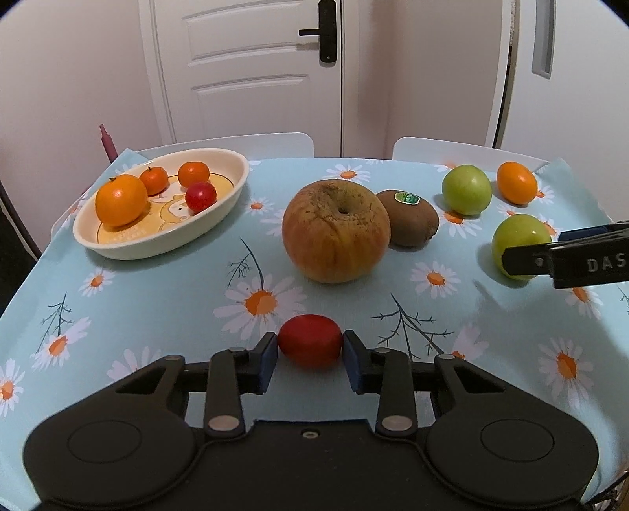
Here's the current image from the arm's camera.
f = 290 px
The small red tomato seen at (311, 346): less than 20 cm from camera?
yep

How far does the white door seen at (252, 71) lie from the point of view of this shot? (in cm) Just the number.
96.0

How far off is the brown kiwi seen at (411, 218) from whoever took this picture? (in cm) Just the number.
21.4

Say whether the large wrinkled yellow-brown apple seen at (336, 230) sits closer to the lens than the loose orange seen at (516, 183) does.
yep

From the camera's point of view, how much farther is the oval cream dish seen at (220, 212) than the daisy-print tablecloth seen at (157, 299)? (in cm) Just the number.
3.8

In terms of distance to the camera, which is greater: the spot at (74, 211) or the spot at (221, 131)?
spot at (221, 131)

For the spot at (270, 131) and the spot at (409, 161), whose distance to the camera is larger?
spot at (270, 131)

